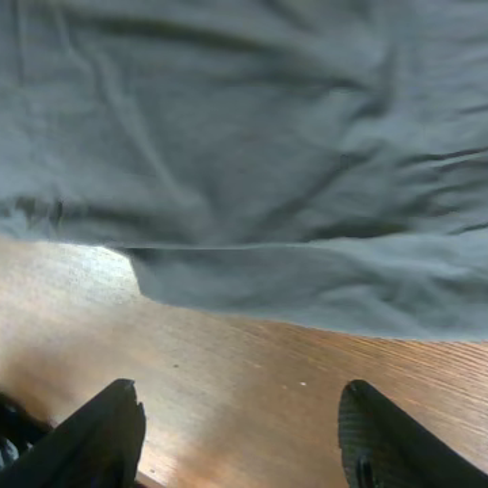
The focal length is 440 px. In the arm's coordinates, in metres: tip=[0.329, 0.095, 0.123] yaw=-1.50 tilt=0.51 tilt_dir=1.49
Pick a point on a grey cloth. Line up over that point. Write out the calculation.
Grey cloth: pixel (340, 161)
Where the gripper would land: (361, 255)
Offset right in the picture ≈ -0.014 m
Offset up in the picture ≈ 0.034 m
Picture right, in the arm's axes = (cos(yaw), sin(yaw)) = (cos(-1.50), sin(-1.50)) = (0.071, -0.997)
Picture up, in the arm's axes = (-sin(yaw), cos(yaw)) = (0.997, 0.071)
Move = offset right * picture right + offset up * picture up = -0.014 * (0.071, -0.997) + 0.034 * (0.997, 0.071) = (0.033, 0.016) m
Target = tip + move = (0.329, 0.095) + (0.033, 0.016) = (0.362, 0.111) m
Distance to move = sqrt(0.033^2 + 0.016^2) = 0.037 m
Already lined up (within 0.02 m)? 0.037 >= 0.02, so no
